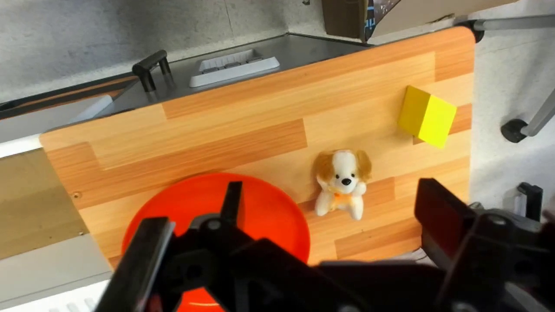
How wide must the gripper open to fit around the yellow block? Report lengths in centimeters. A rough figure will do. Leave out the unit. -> 5
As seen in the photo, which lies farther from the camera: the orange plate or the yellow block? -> orange plate
